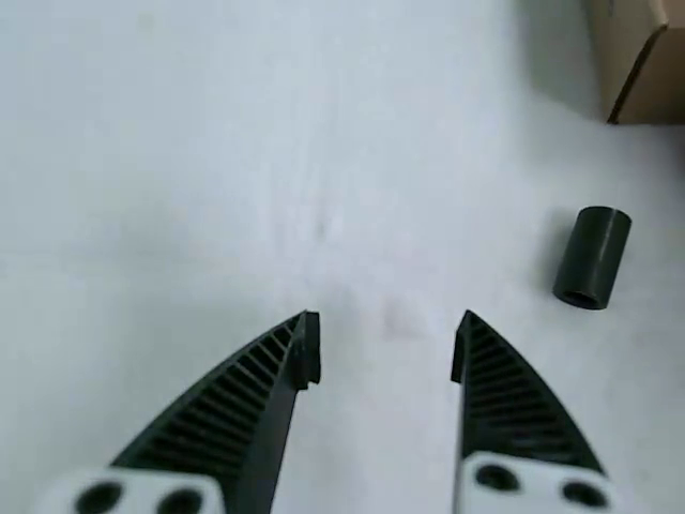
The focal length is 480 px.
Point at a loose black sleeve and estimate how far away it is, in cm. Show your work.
Location: (591, 258)
Endpoints: (577, 307), (606, 207)
Span in pixels = sqrt((606 - 577)**2 + (307 - 207)**2) = 104 px
True span ~ 3.6 cm
Depth = focal length * true span / span in pixels = 480 * 3.6 / 104 = 16.6 cm
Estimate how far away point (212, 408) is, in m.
0.094
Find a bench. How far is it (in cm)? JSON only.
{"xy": [215, 161], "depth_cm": 22.9}
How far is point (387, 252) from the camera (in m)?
0.197
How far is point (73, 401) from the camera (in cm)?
19.8
